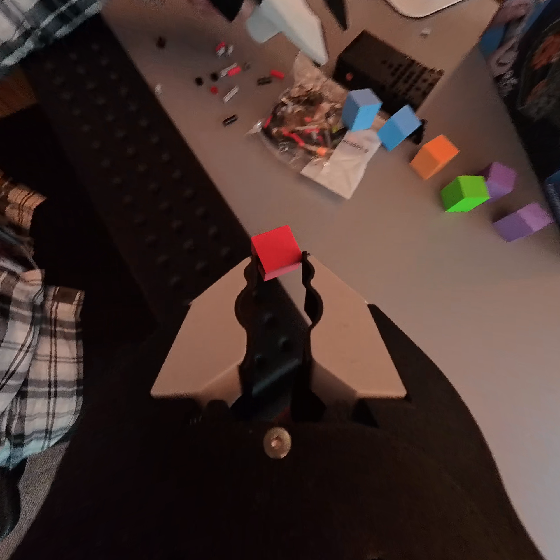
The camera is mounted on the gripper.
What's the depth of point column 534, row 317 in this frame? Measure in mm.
222 mm

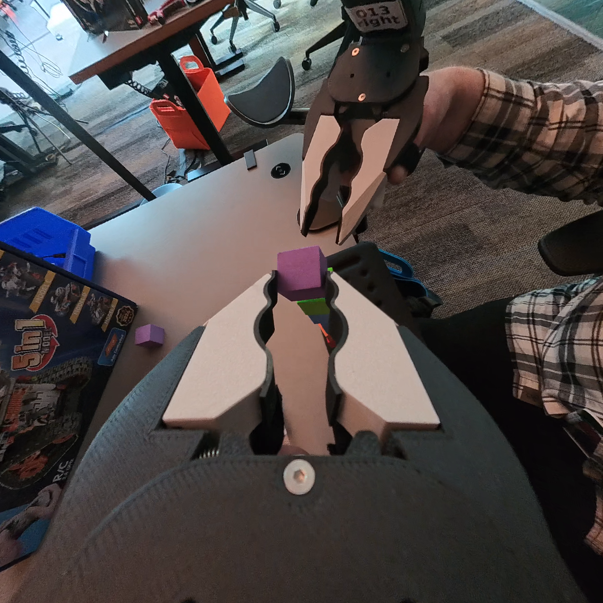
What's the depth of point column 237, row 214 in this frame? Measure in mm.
423 mm

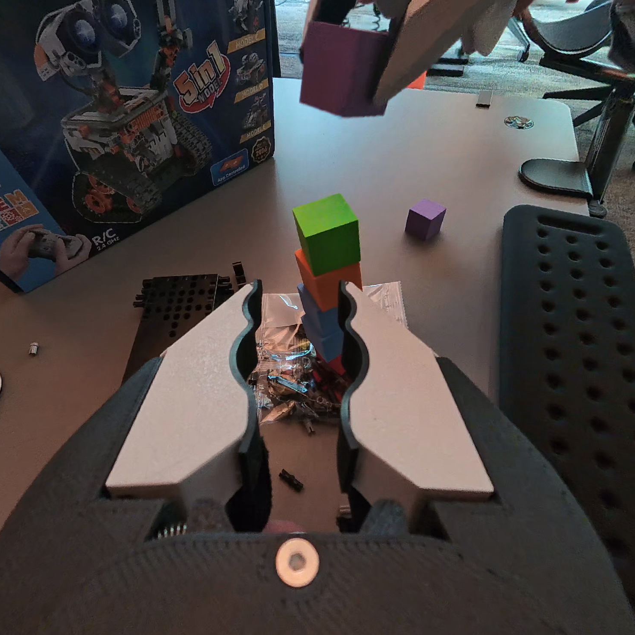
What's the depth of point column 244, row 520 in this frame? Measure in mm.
202 mm

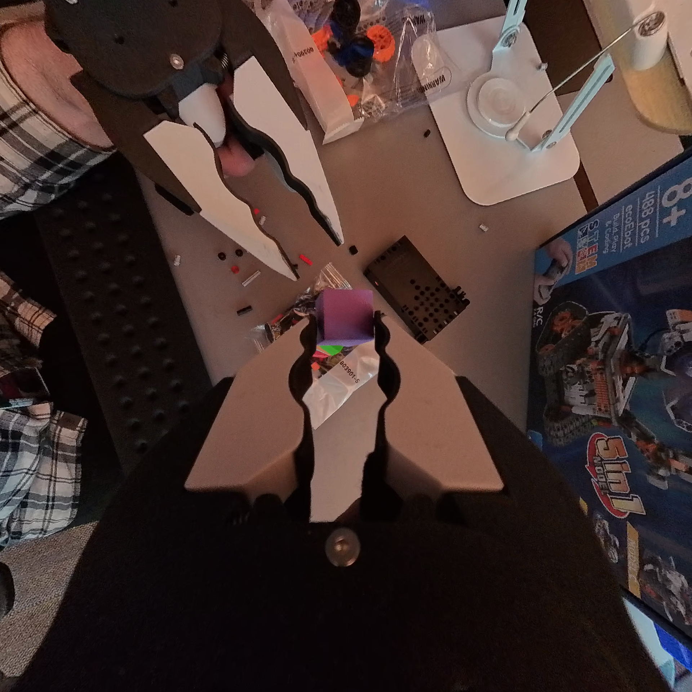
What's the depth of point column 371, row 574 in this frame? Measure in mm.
46 mm

